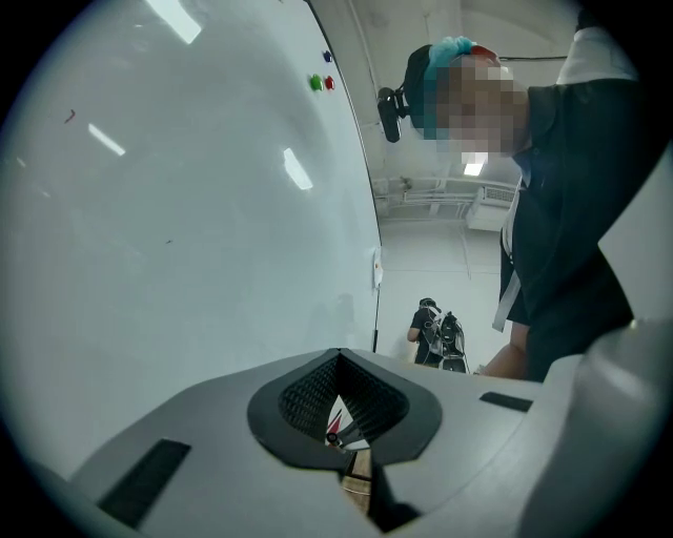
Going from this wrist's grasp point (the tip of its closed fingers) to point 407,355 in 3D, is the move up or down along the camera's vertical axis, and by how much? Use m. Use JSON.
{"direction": "down", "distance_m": 1.111}

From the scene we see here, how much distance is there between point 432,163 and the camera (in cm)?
169.0

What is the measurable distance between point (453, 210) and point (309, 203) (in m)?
3.219

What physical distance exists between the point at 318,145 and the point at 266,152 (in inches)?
4.52

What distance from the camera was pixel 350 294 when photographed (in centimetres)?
37.7

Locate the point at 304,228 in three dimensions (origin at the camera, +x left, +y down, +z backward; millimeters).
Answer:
(36, -47, -174)

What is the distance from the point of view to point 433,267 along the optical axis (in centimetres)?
232.6

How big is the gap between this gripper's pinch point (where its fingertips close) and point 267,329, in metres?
0.067

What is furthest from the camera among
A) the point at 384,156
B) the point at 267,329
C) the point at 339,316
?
the point at 384,156

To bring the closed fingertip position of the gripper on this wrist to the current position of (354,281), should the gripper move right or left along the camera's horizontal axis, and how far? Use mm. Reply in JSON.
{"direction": "right", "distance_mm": 40}

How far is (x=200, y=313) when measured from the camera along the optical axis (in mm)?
71

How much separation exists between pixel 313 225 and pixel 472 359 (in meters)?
2.667

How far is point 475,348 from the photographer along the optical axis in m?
1.639

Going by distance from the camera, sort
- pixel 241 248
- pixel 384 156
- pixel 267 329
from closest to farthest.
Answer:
1. pixel 241 248
2. pixel 267 329
3. pixel 384 156

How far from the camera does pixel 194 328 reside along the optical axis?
2.63 inches

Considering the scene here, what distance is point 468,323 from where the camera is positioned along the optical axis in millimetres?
1821

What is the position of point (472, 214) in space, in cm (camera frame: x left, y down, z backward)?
(-220.5, -89.4, -202.8)

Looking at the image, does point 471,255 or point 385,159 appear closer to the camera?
point 385,159

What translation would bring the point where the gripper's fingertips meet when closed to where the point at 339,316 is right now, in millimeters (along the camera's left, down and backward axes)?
(2, 39, -194)

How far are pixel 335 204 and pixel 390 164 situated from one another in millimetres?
2167

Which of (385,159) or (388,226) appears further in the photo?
(388,226)

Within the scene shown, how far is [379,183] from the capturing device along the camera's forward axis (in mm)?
2086

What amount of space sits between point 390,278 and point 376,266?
179.0 cm

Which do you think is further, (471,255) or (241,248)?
(471,255)

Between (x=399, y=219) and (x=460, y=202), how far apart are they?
3.615ft

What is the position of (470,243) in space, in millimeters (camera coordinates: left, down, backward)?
(-2337, -467, -2265)

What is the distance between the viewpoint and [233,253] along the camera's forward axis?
92mm
